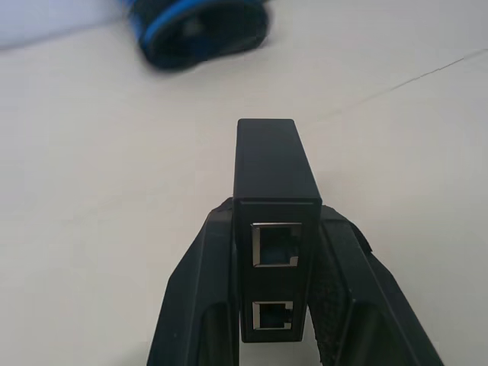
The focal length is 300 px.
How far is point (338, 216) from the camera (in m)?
0.077
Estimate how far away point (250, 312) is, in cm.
8.2
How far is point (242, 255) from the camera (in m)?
0.074
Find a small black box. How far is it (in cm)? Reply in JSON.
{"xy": [277, 196], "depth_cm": 6.8}
